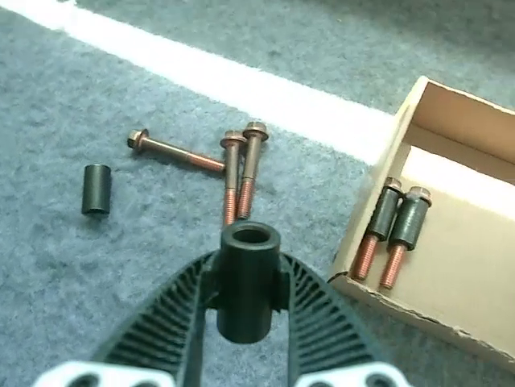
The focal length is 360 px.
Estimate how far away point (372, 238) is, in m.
0.245
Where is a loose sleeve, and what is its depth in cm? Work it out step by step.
Position in the image: (97, 189)
Edges: (95, 213), (98, 163)
Span in the image = √((98 − 95)² + (213 − 163)²) = 50 px
True span ≈ 3.5 cm
Depth = focal length × true span ÷ span in the image = 360 × 3.5 ÷ 50 = 25.2 cm
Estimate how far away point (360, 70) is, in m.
0.316
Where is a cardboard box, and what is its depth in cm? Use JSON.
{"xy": [426, 323], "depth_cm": 20.0}
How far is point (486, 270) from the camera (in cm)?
25.1
